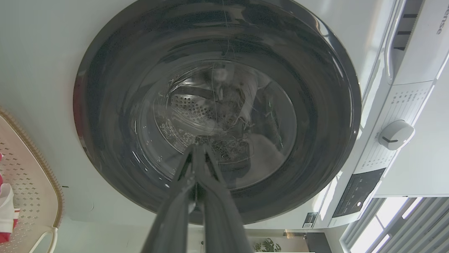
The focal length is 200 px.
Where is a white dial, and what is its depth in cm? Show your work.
Pixel: (396, 134)
Edges: (387, 125), (404, 144)
Size in pixels = sqrt((404 - 387)^2 + (144 - 125)^2) = 25 px
Actual size: about 4.5 cm
Distance from the camera = focal length * actual size / size in pixels = 200 * 4.5 / 25 = 36.0 cm
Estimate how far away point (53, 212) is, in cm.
43.5
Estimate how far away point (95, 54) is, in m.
0.30
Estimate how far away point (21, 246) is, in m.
0.39
